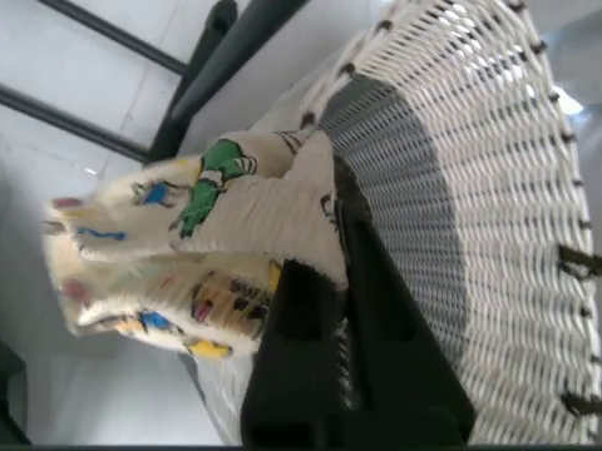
Depth to the point at 353,169, please.
Options: 6.4 inches | 21.4 inches | 11.7 inches

21.4 inches

Compute the norm of the vector from the point at 28,94 to the point at 20,425.
Options: 17.6 inches | 8.3 inches

17.6 inches

Measure how far the point at 353,169 and the point at 480,292 are from each other.
Options: 8.7 inches | 5.8 inches

8.7 inches

Give me the range from the camera to the point at 523,393.
Options: 15.1 inches | 7.9 inches | 4.2 inches

15.1 inches

Which is the more distant of the point at 480,292 and the point at 28,94?
Options: the point at 480,292 | the point at 28,94

the point at 28,94

Guess how far the point at 13,303 is from the lens.
Options: 43.3 inches | 89.4 inches | 21.0 inches

21.0 inches

Which is closer to the camera if you compare the point at 20,425 and the point at 596,72?
Options: the point at 20,425 | the point at 596,72

the point at 20,425

